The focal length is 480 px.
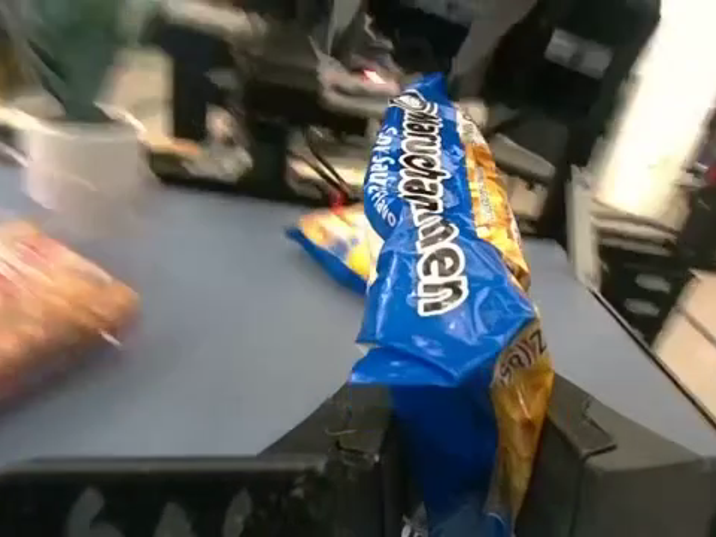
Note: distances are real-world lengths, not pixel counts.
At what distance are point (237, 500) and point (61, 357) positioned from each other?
276 millimetres

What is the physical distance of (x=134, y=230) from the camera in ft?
1.472

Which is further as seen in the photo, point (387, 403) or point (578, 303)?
point (578, 303)

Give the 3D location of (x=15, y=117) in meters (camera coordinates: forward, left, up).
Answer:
(0.616, 0.408, 0.181)

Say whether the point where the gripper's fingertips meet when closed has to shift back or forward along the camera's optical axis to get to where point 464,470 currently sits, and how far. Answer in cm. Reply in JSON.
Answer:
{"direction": "back", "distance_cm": 3.6}

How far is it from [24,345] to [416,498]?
24.3 centimetres

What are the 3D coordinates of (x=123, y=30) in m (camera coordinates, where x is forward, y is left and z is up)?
(0.418, 0.193, 0.197)

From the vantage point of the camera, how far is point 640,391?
1.173ft

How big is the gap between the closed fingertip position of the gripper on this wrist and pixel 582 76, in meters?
0.163

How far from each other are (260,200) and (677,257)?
550 mm

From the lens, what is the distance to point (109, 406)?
0.268 meters

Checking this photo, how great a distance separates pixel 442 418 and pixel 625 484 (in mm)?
27

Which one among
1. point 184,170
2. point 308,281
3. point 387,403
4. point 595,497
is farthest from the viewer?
point 184,170

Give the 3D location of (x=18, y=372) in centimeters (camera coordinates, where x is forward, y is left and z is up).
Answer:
(24.9, 16.4, -5.1)

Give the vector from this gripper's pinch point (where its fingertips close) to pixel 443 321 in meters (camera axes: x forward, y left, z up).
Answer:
(-0.036, 0.008, 0.012)

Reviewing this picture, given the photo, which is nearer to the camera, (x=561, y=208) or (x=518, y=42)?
(x=518, y=42)

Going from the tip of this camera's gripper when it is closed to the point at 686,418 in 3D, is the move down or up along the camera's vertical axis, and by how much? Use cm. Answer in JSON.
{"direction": "down", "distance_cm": 9.2}

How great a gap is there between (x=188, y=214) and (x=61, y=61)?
0.522 ft

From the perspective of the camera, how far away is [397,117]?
0.460 feet

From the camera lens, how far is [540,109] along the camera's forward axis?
0.712 feet

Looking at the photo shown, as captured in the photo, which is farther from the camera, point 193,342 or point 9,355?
point 193,342

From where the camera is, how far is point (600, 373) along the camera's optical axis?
369 millimetres

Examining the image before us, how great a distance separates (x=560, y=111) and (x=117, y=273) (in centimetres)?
33.1

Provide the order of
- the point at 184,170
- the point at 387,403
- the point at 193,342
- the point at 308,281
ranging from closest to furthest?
the point at 387,403 < the point at 193,342 < the point at 308,281 < the point at 184,170

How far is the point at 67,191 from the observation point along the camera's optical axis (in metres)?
0.451

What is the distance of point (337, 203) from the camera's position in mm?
574

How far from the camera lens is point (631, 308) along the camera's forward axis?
2.103ft
